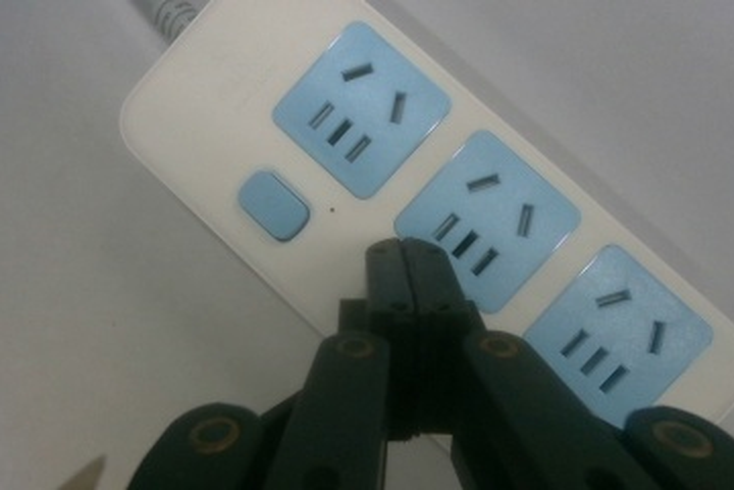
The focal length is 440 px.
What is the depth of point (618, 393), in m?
0.107
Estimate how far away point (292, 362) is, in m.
0.143
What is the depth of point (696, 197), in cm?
13.6
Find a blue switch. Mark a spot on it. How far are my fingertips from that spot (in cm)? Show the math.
Where the fingertips would meet: pixel (397, 270), depth ≈ 11.2 cm
Blue switch: pixel (274, 205), depth ≈ 11.3 cm
Forward = object depth - fingertip depth = 11.3 - 11.2 = 0.1 cm
Right of the fingertips ≈ -3.1 cm
Down from the fingertips ≈ -1.7 cm
Straight-line distance = √(forward² + right² + down²) = √(0.1² + (-3.1)² + (-1.7)²) = 3.5 cm
